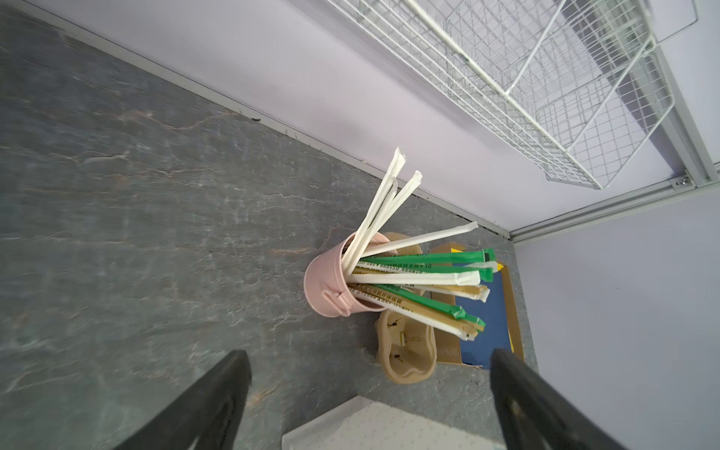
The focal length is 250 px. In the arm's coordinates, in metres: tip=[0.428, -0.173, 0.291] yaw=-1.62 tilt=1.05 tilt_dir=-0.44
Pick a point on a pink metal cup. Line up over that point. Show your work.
Pink metal cup: at (328, 296)
Where the gripper would land: (231, 361)
Offset right in the picture ≈ 0.083 m
Offset up in the picture ≈ 0.067 m
Picture right, in the arm's axes = (cos(yaw), sin(yaw)) = (cos(-1.62), sin(-1.62)) = (-0.049, -0.999)
Picture up, in the arm's axes = (-sin(yaw), cos(yaw)) = (0.999, -0.049)
Move = offset right × picture right + offset up × picture up = 0.083 × (-0.049, -0.999) + 0.067 × (0.999, -0.049) = (0.063, -0.086) m
New position = tip + move = (0.428, -0.173) + (0.063, -0.086) = (0.491, -0.259) m
Length of the move = √(0.063² + (-0.086)²) = 0.107 m
Lined up already (within 0.02 m)? 0.107 ≥ 0.02, so no
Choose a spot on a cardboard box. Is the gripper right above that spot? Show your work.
Cardboard box: at (446, 341)
Where the gripper would land: (231, 361)
Offset right in the picture ≈ 0.339 m
Offset up in the picture ≈ 0.027 m
Picture right, in the arm's axes = (cos(yaw), sin(yaw)) = (cos(-1.62), sin(-1.62)) = (-0.049, -0.999)
Picture up, in the arm's axes = (-sin(yaw), cos(yaw)) = (0.999, -0.049)
Move = offset right × picture right + offset up × picture up = 0.339 × (-0.049, -0.999) + 0.027 × (0.999, -0.049) = (0.010, -0.340) m
New position = tip + move = (0.428, -0.173) + (0.010, -0.340) = (0.438, -0.513) m
Length of the move = √(0.010² + (-0.340)²) = 0.340 m
Lined up (within 0.02 m)? 0.340 ≥ 0.02, so no
